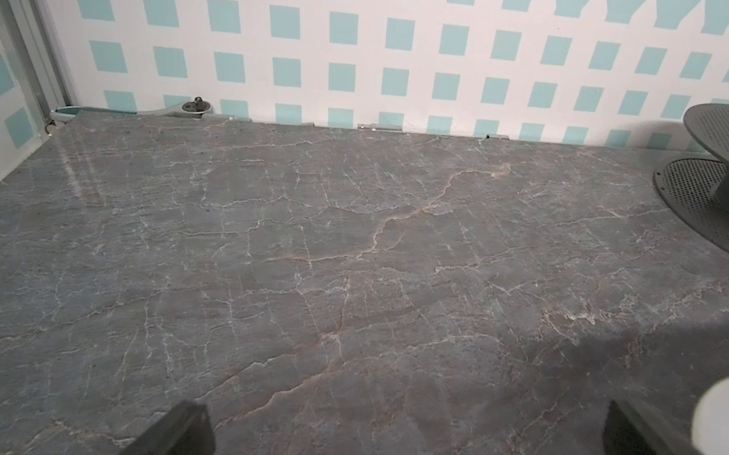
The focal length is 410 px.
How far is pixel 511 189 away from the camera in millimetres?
382

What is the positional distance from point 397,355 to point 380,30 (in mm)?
323

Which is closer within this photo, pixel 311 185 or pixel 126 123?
pixel 311 185

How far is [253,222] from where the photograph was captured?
32.6 cm

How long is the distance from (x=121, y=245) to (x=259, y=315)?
4.55 inches

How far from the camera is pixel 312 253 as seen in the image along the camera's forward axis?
0.31 m

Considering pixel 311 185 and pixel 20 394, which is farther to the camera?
pixel 311 185

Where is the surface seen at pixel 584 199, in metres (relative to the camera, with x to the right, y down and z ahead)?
(0.214, -0.026, 0.380)

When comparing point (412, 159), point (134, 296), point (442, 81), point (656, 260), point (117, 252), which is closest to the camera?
point (134, 296)

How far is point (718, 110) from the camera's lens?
15.64 inches

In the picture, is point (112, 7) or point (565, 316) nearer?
point (565, 316)

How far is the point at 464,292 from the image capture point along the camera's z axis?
0.29 metres

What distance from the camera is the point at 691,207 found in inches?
14.75

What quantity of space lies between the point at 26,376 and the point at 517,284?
291 mm

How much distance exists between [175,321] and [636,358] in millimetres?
285

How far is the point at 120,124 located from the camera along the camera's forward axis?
0.42 m

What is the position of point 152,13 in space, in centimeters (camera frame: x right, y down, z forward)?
(-20.8, -20.0, 41.7)

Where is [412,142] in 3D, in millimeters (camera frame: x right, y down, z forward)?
(54, -87, 433)

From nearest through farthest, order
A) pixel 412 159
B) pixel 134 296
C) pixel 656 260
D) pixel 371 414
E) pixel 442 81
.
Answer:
pixel 371 414 → pixel 134 296 → pixel 656 260 → pixel 412 159 → pixel 442 81

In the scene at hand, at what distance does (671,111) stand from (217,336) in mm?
568

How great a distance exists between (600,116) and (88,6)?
57.6 centimetres

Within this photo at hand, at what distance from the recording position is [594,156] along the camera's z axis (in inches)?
17.37

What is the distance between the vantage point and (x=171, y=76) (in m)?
0.46
